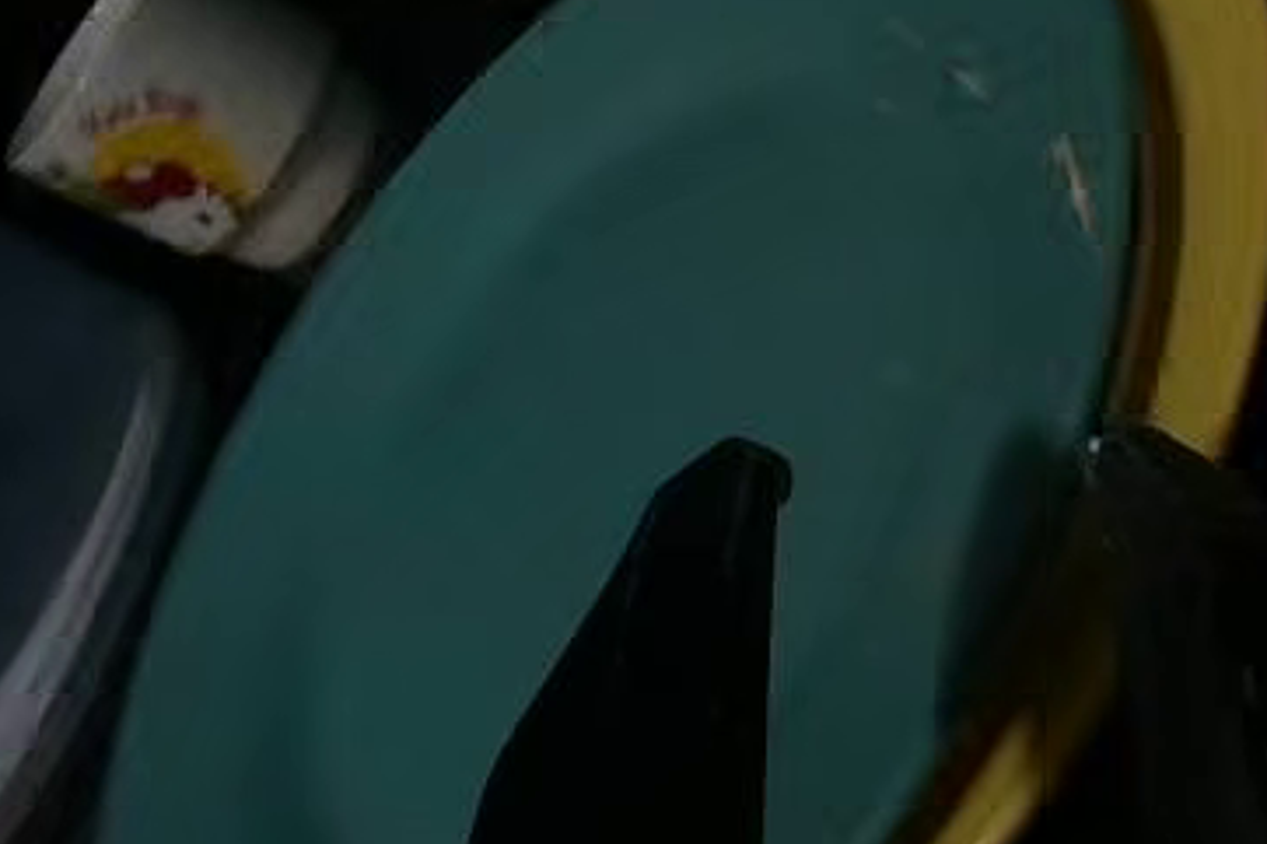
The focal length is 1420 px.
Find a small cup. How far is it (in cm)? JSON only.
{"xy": [197, 110], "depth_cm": 39.0}
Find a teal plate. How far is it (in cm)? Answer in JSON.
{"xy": [789, 194], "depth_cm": 22.2}
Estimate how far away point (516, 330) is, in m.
0.264
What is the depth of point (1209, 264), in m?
0.141
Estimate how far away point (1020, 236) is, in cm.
16.9
